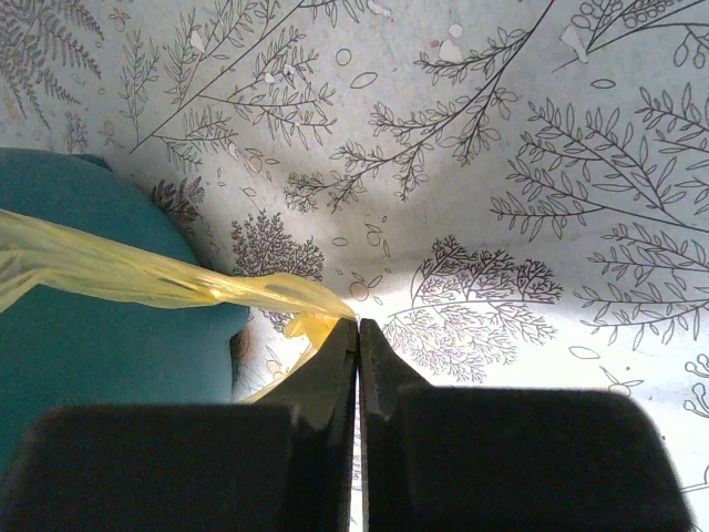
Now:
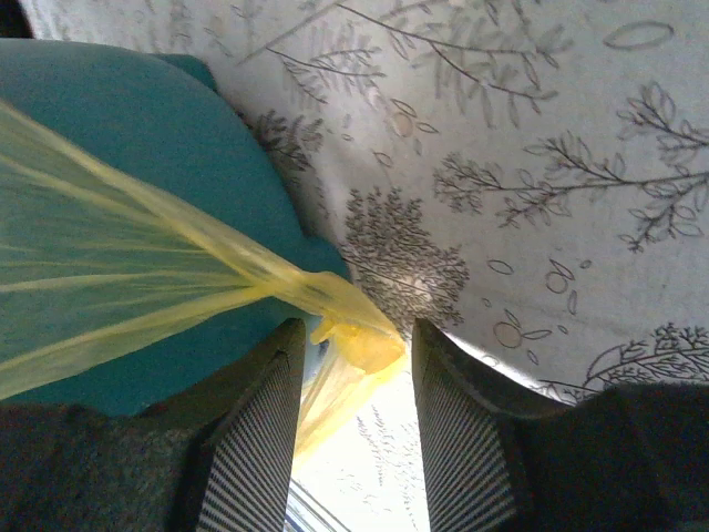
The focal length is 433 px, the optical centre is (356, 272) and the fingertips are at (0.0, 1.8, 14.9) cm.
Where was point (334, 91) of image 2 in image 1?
[205, 153]
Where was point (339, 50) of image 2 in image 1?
[204, 125]
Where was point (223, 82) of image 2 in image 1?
[119, 169]
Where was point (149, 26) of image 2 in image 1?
[47, 140]
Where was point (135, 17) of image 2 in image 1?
[34, 136]
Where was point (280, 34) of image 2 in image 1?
[161, 123]
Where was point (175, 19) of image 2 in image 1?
[72, 130]
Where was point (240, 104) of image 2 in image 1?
[137, 183]
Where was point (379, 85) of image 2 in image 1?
[235, 141]
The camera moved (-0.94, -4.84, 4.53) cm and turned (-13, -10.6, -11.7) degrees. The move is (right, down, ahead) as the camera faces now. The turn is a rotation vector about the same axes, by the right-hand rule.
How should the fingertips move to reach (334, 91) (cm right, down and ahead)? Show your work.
Match in image 1: (205, 153)
Lens distortion: small
With the camera's turn undone = (205, 153) rotated by (13, 10.6, 11.7) degrees = (318, 24)
Shift in y = 24 − 91 = -67 px
Pixels from centre = 24 − 272 = -248 px
Depth = (focal length × move down − pixels from centre × move ahead) / shift = (433 × (-4.84) − (-248) × 4.53) / (-67) = (-2095.72 − (-1123.44)) / (-67) = -972.28 / (-67) = 14.5 cm
Right of the camera = (x − centre x) × depth / focal length = (334 − 356) × 14.5 / 433 = -0.7 cm
Down from the camera = (y − centre y) × depth / focal length = (91 − 272) × 14.5 / 433 = -6.1 cm
From the fingertips = (right, down, depth) − fingertips = (-0.7, -6.1, 14.5) − (0.0, 1.8, 14.9) = (-0.7, -7.9, -0.4) cm
Would closing now pinch that exact spot? no
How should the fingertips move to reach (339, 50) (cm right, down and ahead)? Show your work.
Match in image 1: (204, 125)
Lens distortion: small
With the camera's turn undone = (204, 125) rotated by (13, 10.6, 11.7) degrees = (322, -9)
Shift in y = -9 − 50 = -59 px
Pixels from centre = -9 − 272 = -281 px
Depth = (focal length × move down − pixels from centre × move ahead) / shift = (433 × (-4.84) − (-281) × 4.53) / (-59) = (-2095.72 − (-1272.93)) / (-59) = -822.79 / (-59) = 13.9 cm
Right of the camera = (x − centre x) × depth / focal length = (339 − 356) × 13.9 / 433 = -0.5 cm
Down from the camera = (y − centre y) × depth / focal length = (50 − 272) × 13.9 / 433 = -7.1 cm
From the fingertips = (right, down, depth) − fingertips = (-0.5, -7.1, 13.9) − (0.0, 1.8, 14.9) = (-0.5, -8.9, -1.0) cm
Would closing now pinch that exact spot? no
